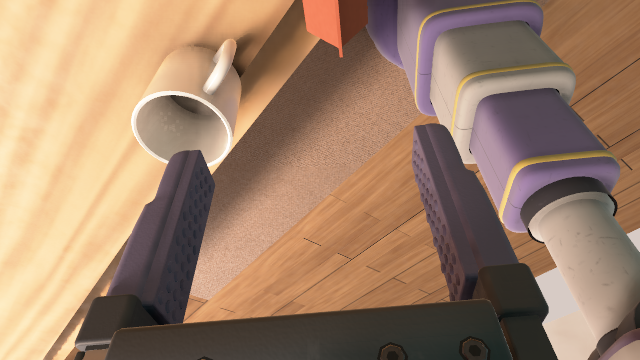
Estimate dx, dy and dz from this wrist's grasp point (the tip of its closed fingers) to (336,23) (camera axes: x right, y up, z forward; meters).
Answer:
(0.015, 0.097, 0.129)

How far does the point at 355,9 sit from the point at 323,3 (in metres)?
0.03

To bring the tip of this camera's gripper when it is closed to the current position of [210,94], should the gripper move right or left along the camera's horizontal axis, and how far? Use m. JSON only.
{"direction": "left", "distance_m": 0.093}

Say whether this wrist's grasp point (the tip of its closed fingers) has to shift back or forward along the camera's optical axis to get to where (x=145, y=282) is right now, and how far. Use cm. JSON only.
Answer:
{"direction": "back", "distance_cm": 3.9}

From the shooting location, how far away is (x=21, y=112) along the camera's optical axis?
44.4 cm

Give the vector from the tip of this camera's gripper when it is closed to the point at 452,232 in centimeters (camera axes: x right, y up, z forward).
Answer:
(3.5, -2.0, -3.9)

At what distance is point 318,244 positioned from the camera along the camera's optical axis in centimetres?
223.4

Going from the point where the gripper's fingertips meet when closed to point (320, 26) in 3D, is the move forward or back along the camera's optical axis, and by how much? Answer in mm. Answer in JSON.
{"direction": "forward", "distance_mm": 152}

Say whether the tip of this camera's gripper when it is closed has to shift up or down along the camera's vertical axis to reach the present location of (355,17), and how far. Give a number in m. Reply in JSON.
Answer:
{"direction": "up", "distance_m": 0.109}

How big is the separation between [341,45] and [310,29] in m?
0.05

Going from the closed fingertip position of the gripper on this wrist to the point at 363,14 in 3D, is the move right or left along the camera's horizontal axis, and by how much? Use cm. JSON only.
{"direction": "right", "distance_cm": 3.6}

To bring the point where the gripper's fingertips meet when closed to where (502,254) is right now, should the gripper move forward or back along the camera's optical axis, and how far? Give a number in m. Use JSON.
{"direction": "back", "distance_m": 0.046}

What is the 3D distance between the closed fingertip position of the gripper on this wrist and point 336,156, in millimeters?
1623

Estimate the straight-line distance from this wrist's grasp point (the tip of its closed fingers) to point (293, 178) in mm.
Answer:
1713

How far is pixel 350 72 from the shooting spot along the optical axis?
1455 millimetres

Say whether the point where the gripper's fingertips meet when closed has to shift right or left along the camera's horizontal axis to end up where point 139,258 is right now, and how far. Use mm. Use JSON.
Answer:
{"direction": "left", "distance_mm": 41}

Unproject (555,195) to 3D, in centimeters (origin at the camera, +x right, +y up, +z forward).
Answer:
(32.8, -2.2, 53.9)

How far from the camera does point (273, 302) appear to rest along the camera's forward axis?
8.856 feet

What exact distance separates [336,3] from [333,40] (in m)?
0.04

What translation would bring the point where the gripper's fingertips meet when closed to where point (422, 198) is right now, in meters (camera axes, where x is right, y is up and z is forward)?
(0.035, -0.014, -0.013)
